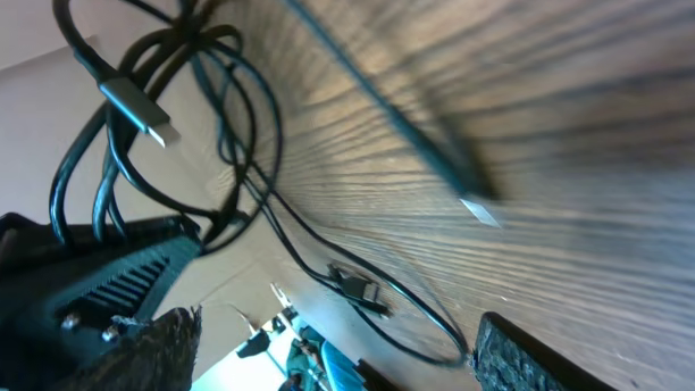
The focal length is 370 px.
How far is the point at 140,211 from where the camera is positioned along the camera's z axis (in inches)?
31.72

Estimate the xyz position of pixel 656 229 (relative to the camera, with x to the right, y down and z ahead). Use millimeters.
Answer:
(75, 8, 89)

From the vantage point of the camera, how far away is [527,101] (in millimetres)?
95

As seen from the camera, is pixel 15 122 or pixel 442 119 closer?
pixel 442 119

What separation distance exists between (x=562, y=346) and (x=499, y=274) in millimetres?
37

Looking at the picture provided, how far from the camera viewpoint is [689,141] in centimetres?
7.3

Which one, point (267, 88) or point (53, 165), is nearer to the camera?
point (267, 88)

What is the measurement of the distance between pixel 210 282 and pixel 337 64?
83.9cm

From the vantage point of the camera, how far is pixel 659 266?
0.311 feet

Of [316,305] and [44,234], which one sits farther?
[316,305]

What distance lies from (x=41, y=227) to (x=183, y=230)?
2.87 inches

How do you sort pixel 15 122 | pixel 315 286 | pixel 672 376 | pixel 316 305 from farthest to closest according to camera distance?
pixel 15 122 → pixel 316 305 → pixel 315 286 → pixel 672 376

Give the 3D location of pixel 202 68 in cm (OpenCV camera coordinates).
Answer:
(-11.9, -10.4, 30.0)

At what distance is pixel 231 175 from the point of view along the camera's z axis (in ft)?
1.603

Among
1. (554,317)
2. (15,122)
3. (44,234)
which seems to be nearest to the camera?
(554,317)

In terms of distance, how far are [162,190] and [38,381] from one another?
29.51 inches

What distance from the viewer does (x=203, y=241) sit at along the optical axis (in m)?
0.181

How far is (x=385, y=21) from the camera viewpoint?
116mm

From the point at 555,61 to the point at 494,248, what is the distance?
0.079 metres

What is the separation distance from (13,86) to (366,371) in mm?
880

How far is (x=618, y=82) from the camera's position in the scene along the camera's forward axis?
0.077 m

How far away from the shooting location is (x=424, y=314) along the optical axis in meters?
0.241

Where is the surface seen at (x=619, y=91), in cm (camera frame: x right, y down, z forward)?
(5.7, -2.2, 7.7)
